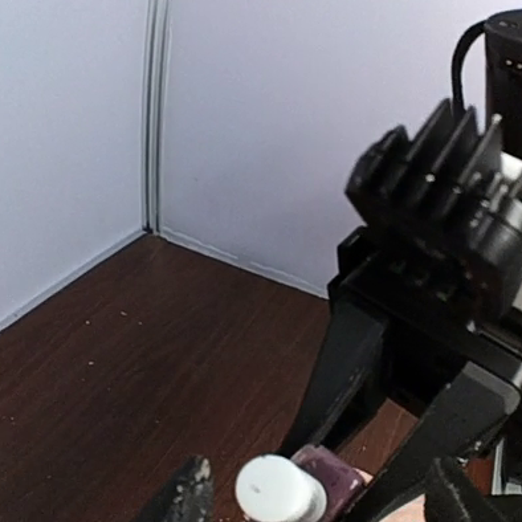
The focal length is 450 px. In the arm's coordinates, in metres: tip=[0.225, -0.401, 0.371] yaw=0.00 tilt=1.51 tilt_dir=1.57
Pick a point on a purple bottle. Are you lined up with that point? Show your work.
Purple bottle: at (290, 500)
Spot straight below the gripper: (314, 501)
Error right in the image ≈ -0.007 m
Error up in the image ≈ -0.007 m
Image right, in the arm's axes = (cos(yaw), sin(yaw)) = (cos(0.00), sin(0.00)) = (1.000, 0.000)
Image up, in the arm's axes = (-sin(yaw), cos(yaw)) = (0.000, 1.000)
Move = error right × image right + error up × image up = -0.007 × (1.000, 0.000) + (-0.007) × (0.000, 1.000) = (-0.007, -0.007) m
Target = tip + move = (0.225, -0.401) + (-0.007, -0.007) = (0.218, -0.408) m
Length of the move = √((-0.007)² + (-0.007)²) = 0.010 m
Lined up (within 0.02 m)? 0.010 < 0.02, so yes
